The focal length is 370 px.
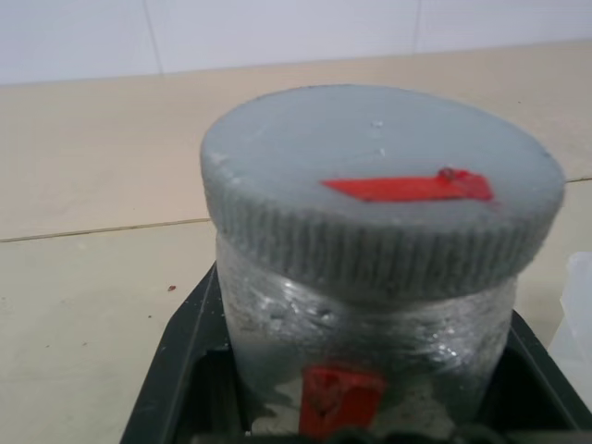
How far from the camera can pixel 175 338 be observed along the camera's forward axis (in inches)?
2.44

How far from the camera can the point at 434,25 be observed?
0.547m

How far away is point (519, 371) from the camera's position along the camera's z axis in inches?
2.45

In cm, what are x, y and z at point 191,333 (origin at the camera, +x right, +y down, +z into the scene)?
(-1.8, 1.9, 6.3)

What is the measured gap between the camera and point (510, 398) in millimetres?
64

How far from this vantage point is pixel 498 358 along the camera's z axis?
0.207ft

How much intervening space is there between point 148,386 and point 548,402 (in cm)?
6.3

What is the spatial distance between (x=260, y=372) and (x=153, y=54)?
597 millimetres

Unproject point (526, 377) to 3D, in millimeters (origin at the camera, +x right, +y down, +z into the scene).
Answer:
(39, 26, 61)

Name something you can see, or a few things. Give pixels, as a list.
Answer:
- lid (381, 177)

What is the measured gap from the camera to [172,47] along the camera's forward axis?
0.539 meters

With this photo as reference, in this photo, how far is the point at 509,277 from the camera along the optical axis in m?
0.052

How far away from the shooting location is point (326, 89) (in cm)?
6.9
